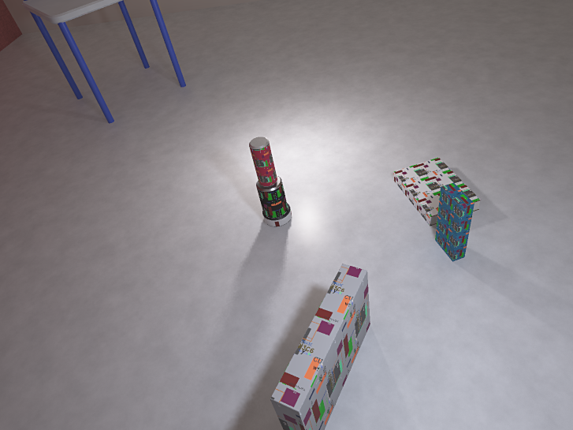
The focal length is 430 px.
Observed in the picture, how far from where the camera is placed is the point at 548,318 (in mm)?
944

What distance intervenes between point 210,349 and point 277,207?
430 millimetres

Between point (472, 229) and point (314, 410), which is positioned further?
point (472, 229)

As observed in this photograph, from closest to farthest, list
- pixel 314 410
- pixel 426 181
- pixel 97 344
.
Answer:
pixel 314 410, pixel 97 344, pixel 426 181

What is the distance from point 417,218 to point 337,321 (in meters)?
0.54

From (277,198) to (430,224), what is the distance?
0.43 m

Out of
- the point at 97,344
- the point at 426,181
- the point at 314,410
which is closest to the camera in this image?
the point at 314,410

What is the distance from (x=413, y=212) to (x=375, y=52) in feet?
3.60

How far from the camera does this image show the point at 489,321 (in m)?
0.96

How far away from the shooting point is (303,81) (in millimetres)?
1942

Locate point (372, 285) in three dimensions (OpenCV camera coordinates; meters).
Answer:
(0.216, 0.177, 1.087)

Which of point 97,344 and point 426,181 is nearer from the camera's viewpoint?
point 97,344

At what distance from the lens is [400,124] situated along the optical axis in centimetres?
157.9

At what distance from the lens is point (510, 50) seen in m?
1.85

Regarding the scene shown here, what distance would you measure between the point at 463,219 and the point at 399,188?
0.35 meters

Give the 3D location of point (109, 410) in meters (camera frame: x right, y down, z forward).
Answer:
(-0.390, 0.430, 0.962)

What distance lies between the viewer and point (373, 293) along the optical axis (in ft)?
3.51

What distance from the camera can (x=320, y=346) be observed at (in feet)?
2.52

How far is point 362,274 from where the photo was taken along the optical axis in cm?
86.6

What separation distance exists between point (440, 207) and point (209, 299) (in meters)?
0.63

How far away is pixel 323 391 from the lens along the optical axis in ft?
2.59

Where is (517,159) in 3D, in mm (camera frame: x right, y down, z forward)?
(719, -172, 1337)
